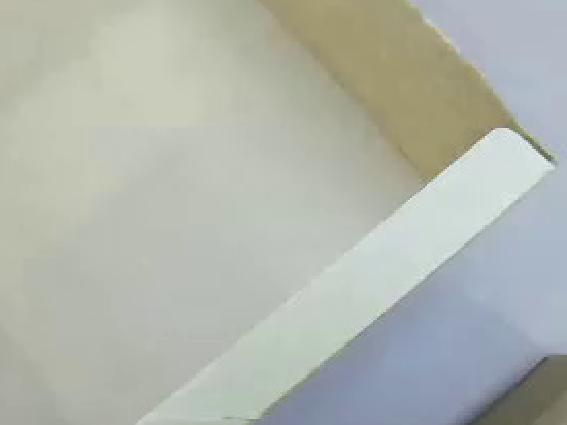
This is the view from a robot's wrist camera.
Question: Any idea how far pixel 314,77 is from the squarer box near 5,201? Answer in cm. A rough figure will do.
Answer: I get 12 centimeters.

Question: Quick one: depth of the squarer box near 5,201? Answer in cm. A rough figure will do.
Answer: The squarer box near 5,201 sits about 24 centimeters away.

Question: How do pixel 541,415 and pixel 460,258 compare, which is closer to the camera?
Answer: Going with pixel 541,415.

Question: Distance from camera: which is greater, pixel 557,395 or pixel 302,141?
Answer: That would be pixel 302,141.

Question: What depth does the camera see pixel 434,357 at? Answer in cm. A rough figure will do.
Answer: That's 25 centimeters.

Question: Could you tell me how far apart pixel 434,357 and pixel 460,258 really are? Answer in cm. A rough figure will do.
Answer: I'd say 4 centimeters.

